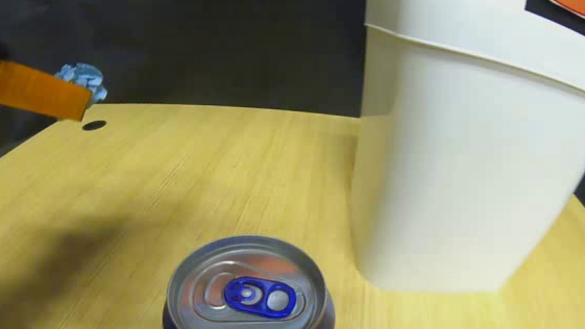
Distance of the surface at column 257, row 123 from the lens, in mm?
=> 629 millimeters
The surface at column 425, row 144 — depth, in mm?
=> 219 millimeters
What's the z-distance of the surface at column 341, row 110 from the camera, in mm?
=> 676 millimeters
Between the surface at column 175, row 157 and the surface at column 184, row 133, how much farther out is the latter, in mm?
=> 79 millimeters
Can you tell how far the surface at column 233, row 11 is from the camera, in mm?
=> 543 millimeters
how far between the surface at column 233, row 11 and the surface at column 184, row 133
(Unit: mm)
=> 272 millimeters
What is the distance between the camera and the surface at column 215, row 255, in mm?
=> 109 millimeters
Please give distance of the surface at column 175, row 157 from the surface at column 257, row 123. (Unit: mm)
=> 191 millimeters
